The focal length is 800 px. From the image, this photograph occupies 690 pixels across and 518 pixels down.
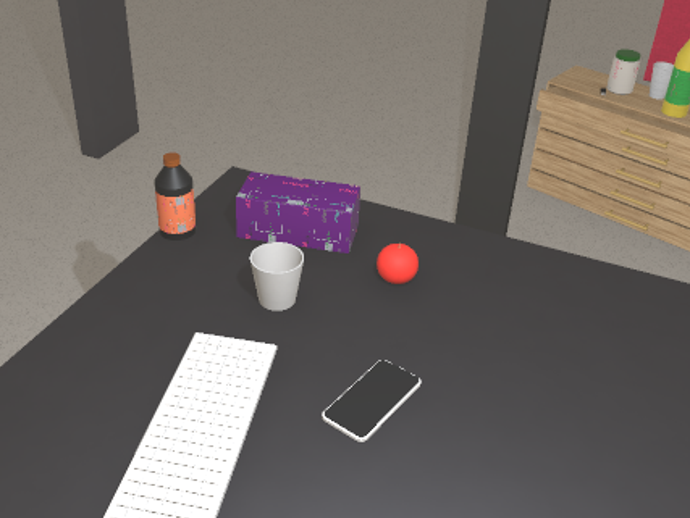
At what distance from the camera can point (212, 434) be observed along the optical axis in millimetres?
1069

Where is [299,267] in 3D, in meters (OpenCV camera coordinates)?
(-0.072, 0.013, 1.271)

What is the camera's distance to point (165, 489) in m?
0.992

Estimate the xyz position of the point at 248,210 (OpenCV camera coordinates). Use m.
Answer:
(-0.175, -0.087, 1.439)

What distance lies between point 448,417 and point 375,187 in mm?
1858

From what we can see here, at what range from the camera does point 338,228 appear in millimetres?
1424

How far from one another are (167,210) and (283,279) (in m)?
0.299

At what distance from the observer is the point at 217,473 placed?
1.016 meters

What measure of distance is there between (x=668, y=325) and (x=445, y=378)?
39.9 cm

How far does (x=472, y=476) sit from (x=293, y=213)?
0.576 metres

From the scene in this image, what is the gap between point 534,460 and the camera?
3.560ft

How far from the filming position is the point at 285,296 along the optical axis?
50.85 inches

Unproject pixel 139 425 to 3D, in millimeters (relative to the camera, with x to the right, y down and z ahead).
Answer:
(-282, 229, 1096)

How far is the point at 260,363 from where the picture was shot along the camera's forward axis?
3.882 ft

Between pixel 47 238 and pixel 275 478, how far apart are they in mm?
1816

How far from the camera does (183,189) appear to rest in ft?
4.618

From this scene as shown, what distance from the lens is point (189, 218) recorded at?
1451mm
